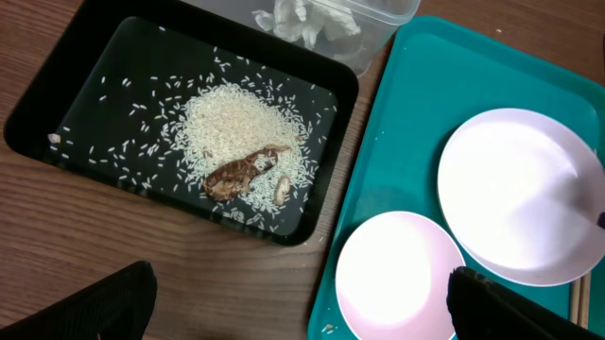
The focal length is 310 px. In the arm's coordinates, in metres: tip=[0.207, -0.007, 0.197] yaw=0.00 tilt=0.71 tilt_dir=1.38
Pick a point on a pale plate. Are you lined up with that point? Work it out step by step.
Pale plate: pixel (522, 179)
Spot straight below the gripper: (266, 255)
Error right in the picture ≈ 0.283 m
Error up in the picture ≈ 0.085 m
Picture right, in the arm's axes = (cos(yaw), sin(yaw)) = (cos(0.00), sin(0.00)) = (1.000, 0.000)
Picture up, in the arm's axes = (-sin(yaw), cos(yaw)) = (0.000, 1.000)
Move = error right * picture right + error up * picture up = 0.283 * (1.000, 0.000) + 0.085 * (0.000, 1.000) = (0.283, 0.085) m
Target = tip + move = (0.207, -0.007) + (0.283, 0.085) = (0.490, 0.078) m
Length of the move = sqrt(0.283^2 + 0.085^2) = 0.295 m
Lined up (within 0.02 m)? 0.295 >= 0.02, so no
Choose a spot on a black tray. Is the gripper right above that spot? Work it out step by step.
Black tray: pixel (116, 46)
Spot straight below the gripper: (266, 255)
Error right in the picture ≈ -0.162 m
Error up in the picture ≈ 0.205 m
Picture right, in the arm's axes = (cos(yaw), sin(yaw)) = (cos(0.00), sin(0.00)) = (1.000, 0.000)
Picture up, in the arm's axes = (-sin(yaw), cos(yaw)) = (0.000, 1.000)
Move = error right * picture right + error up * picture up = -0.162 * (1.000, 0.000) + 0.205 * (0.000, 1.000) = (-0.162, 0.205) m
Target = tip + move = (0.207, -0.007) + (-0.162, 0.205) = (0.045, 0.198) m
Length of the move = sqrt((-0.162)^2 + 0.205^2) = 0.261 m
Lined up (within 0.02 m)? 0.261 >= 0.02, so no
